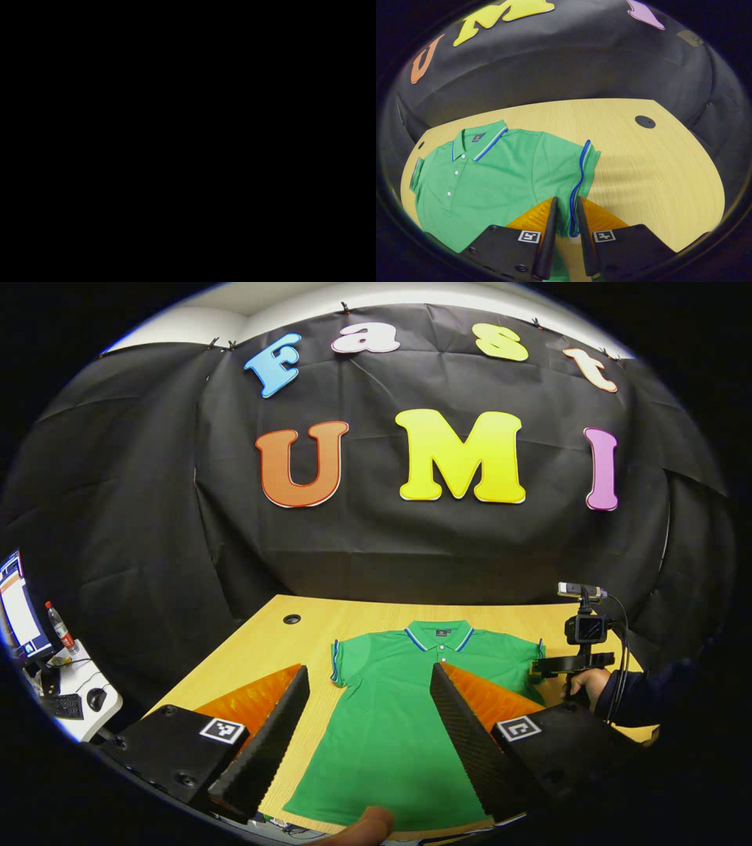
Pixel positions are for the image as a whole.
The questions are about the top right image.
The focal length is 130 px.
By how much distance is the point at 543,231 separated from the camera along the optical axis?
0.225 feet

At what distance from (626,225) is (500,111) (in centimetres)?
40.9

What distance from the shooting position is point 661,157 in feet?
0.531

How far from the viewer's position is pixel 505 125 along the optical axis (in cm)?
27.7

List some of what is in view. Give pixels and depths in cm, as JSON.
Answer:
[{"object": "round dark grommet", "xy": [645, 121], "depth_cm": 24.5}]

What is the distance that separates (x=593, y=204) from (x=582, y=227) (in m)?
0.042

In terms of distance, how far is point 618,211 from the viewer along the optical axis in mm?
111

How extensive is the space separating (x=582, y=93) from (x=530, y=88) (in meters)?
0.151

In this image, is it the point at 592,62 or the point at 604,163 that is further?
the point at 592,62

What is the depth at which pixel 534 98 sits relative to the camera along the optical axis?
0.344 meters

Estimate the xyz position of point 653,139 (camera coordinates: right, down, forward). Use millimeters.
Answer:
(170, -4, 197)

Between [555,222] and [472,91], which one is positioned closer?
[555,222]

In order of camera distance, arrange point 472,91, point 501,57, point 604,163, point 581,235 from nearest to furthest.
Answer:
point 581,235 → point 604,163 → point 501,57 → point 472,91

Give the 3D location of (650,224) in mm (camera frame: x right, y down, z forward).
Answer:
(99, 108, 85)

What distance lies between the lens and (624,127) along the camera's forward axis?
0.232 m

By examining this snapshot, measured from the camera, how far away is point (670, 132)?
8.20 inches

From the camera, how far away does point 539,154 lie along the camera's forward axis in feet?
0.629

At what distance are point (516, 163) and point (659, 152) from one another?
0.239 m
